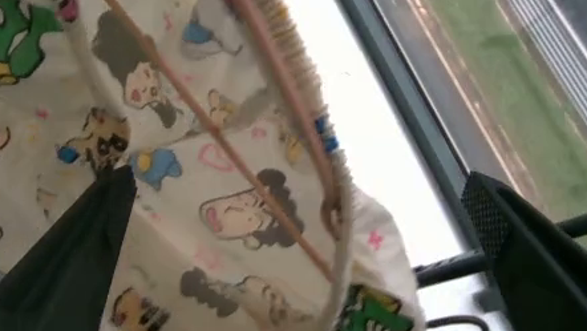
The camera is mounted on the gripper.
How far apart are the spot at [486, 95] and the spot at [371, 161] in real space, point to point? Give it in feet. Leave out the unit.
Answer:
1.2
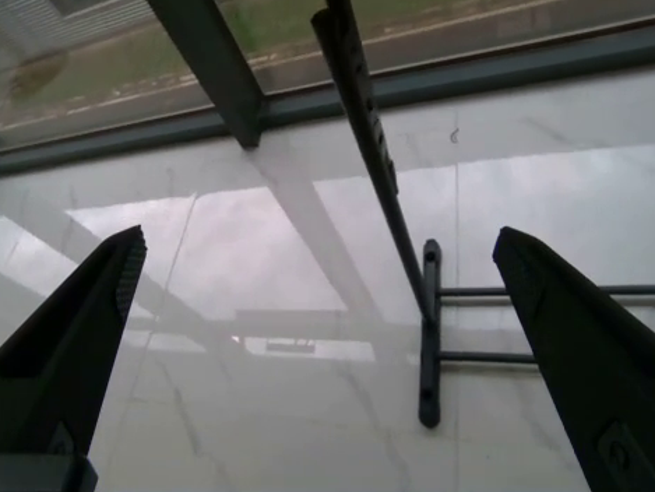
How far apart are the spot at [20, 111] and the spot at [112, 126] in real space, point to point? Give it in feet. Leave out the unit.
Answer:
1.1
